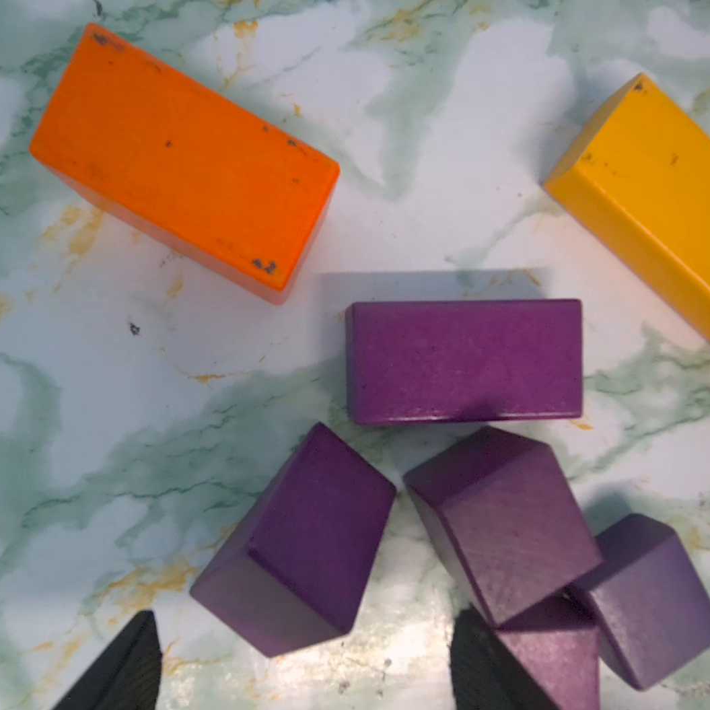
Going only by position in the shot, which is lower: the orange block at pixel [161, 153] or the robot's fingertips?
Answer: the robot's fingertips
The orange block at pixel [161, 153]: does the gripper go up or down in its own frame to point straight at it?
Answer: up
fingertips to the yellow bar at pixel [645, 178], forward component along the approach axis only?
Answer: roughly 63 mm
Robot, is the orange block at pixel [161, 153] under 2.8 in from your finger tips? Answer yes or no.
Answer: no
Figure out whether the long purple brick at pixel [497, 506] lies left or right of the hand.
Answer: right
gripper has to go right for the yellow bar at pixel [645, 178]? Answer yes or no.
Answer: yes
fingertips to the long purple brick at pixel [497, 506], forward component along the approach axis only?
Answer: roughly 16 mm
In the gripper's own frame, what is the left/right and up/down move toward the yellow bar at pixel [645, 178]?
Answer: right 90 mm, up 78 mm
